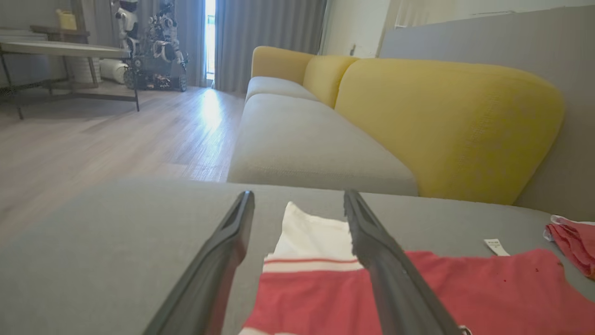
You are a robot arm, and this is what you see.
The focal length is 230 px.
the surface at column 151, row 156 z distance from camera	122 cm
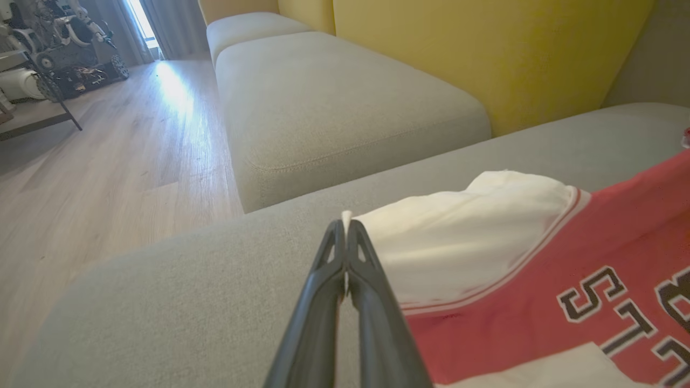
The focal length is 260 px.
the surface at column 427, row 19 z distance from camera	71 cm
